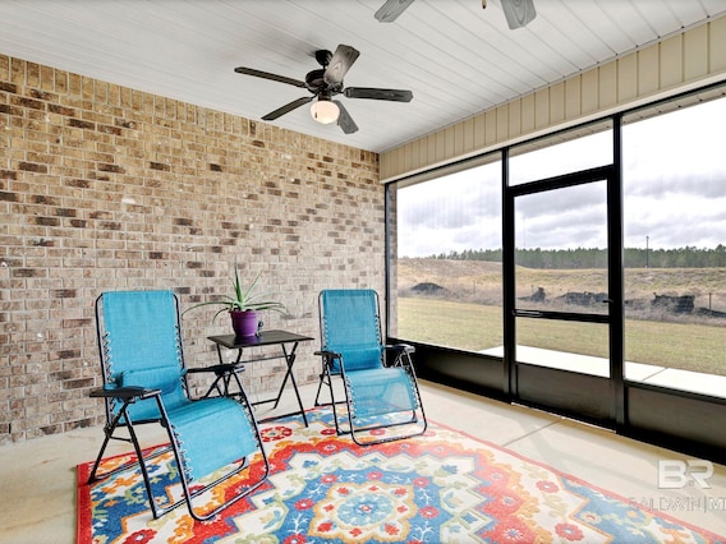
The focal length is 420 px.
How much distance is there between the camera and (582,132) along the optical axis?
143 inches

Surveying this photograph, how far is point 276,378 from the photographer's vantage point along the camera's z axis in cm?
470

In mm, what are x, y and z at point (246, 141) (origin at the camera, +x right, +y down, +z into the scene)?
(-1244, -1401, 4514)

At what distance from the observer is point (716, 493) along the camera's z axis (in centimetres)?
237

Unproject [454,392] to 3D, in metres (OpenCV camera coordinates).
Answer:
(1.00, 1.32, 4.53)

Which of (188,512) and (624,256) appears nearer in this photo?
(188,512)

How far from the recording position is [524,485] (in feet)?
8.13

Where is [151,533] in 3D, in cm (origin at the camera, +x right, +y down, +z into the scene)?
(-106, 131, 214)

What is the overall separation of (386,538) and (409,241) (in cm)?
390

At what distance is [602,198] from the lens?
3.49 metres

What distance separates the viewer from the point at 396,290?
5.68 m

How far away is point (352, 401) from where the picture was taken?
128 inches

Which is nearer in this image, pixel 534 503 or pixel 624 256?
pixel 534 503

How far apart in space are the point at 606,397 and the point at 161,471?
3407mm

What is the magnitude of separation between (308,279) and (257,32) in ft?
8.82

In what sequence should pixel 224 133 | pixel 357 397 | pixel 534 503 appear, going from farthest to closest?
pixel 224 133, pixel 357 397, pixel 534 503

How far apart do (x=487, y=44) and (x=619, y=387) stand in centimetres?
286

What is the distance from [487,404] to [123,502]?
122 inches

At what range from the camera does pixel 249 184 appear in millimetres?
4529

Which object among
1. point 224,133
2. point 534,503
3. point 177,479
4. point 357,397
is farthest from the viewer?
point 224,133

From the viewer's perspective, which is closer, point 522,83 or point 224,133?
point 522,83

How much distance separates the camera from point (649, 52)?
3.01 m

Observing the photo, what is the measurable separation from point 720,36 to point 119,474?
486cm
